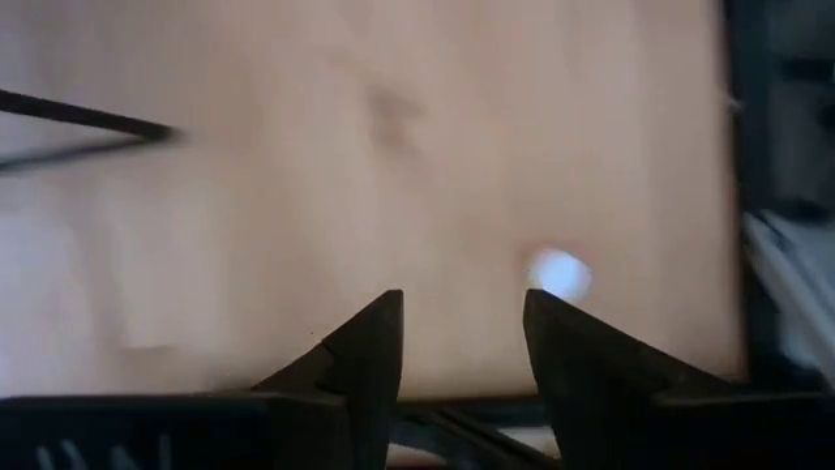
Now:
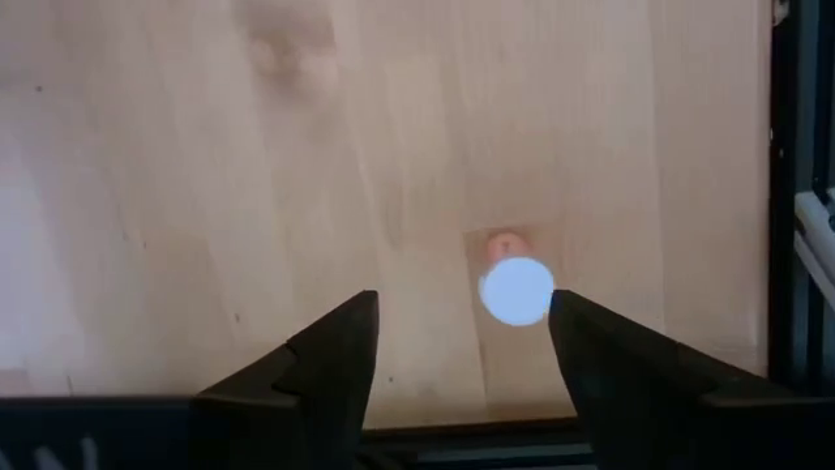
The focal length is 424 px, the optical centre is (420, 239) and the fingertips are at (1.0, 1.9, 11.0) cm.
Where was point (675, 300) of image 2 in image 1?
[666, 297]
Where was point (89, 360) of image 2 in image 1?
[226, 341]
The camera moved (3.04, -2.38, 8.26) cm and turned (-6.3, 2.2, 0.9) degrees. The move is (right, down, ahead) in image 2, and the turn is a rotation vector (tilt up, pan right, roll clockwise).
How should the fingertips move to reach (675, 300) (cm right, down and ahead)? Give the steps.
In image 1: (666, 297)
Lens distortion: small
Corrected for the turn = (666, 297) rotated by (6.3, -2.2, -0.9) degrees = (643, 246)
Disparity in y = 246 - 300 = -54 px
Pixels from centre = 246 - 239 = 7 px
Depth = (focal length * move down - pixels from centre * move ahead) / disparity = (424 * (-2.38) - 7 * 8.26) / (-54) = (-1009.12 - 57.82) / (-54) = -1066.94 / (-54) = 19.8 cm
Right of the camera = (x - centre x) * depth / focal length = (675 - 420) * 19.8 / 424 = 11.9 cm
Down from the camera = (y - centre y) * depth / focal length = (300 - 239) * 19.8 / 424 = 2.8 cm
From the fingertips = (right, down, depth) - fingertips = (11.9, 2.8, 19.8) - (1.0, 1.9, 11.0) = (10.9, 0.9, 8.8) cm
Is that point where the fingertips would close? no
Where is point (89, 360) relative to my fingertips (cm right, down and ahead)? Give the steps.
In image 1: (226, 341)
Lens distortion: small
Corrected for the turn = (226, 341) rotated by (6.3, -2.2, -0.9) degrees = (211, 297)
Disparity in x = 211 - 89 = 122 px
Pixels from centre = 211 - 420 = -209 px
Depth = (focal length * move right - pixels from centre * move ahead) / disparity = (424 * 3.04 - (-209) * 8.26) / 122 = (1288.96 - (-1726.34)) / 122 = 3015.3 / 122 = 24.7 cm
Right of the camera ≈ -19.6 cm
Down from the camera ≈ 7.2 cm
From the fingertips = (right, down, depth) - fingertips = (-19.6, 7.2, 24.7) - (1.0, 1.9, 11.0) = (-20.6, 5.3, 13.7) cm
Is that point where the fingertips would close? no
